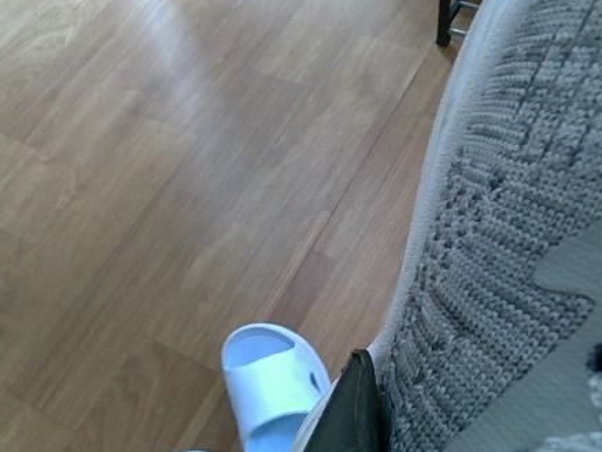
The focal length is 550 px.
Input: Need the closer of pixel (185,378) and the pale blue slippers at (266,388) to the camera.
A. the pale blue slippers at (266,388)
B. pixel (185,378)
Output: A
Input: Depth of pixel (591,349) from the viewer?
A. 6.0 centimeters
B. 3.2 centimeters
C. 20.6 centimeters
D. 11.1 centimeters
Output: A
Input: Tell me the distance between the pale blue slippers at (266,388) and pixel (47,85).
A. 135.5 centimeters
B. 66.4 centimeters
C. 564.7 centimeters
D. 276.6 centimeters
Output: B
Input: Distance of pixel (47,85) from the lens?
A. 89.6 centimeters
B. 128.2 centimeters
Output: A
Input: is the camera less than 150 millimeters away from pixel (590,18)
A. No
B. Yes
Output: B
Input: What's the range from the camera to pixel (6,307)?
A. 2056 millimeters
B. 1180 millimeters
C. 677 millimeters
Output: C
